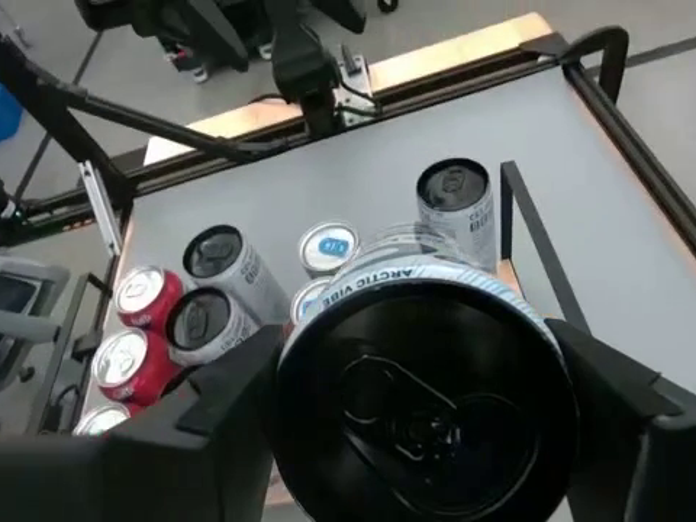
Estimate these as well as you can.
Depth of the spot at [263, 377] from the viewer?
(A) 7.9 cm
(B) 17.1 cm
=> A
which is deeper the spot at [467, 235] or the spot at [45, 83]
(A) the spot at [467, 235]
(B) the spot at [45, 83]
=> B
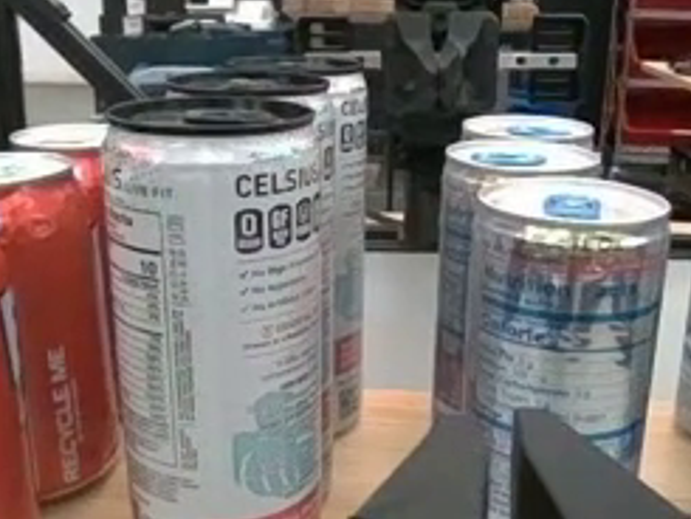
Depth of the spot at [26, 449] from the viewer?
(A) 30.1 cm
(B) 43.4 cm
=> A
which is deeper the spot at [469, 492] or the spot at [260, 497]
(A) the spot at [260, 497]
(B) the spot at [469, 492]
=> A
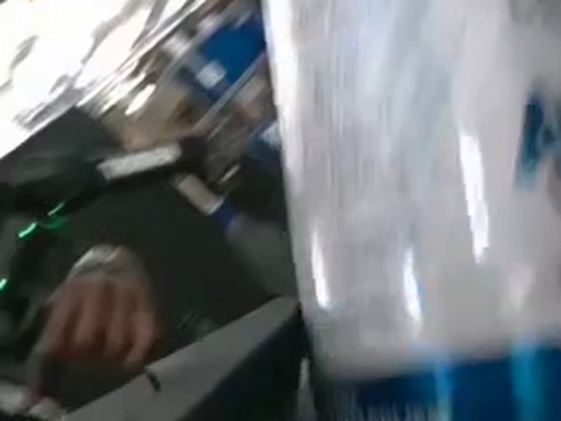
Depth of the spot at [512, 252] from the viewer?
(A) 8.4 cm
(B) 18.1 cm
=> A
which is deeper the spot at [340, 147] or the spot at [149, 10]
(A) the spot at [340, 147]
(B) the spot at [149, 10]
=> B
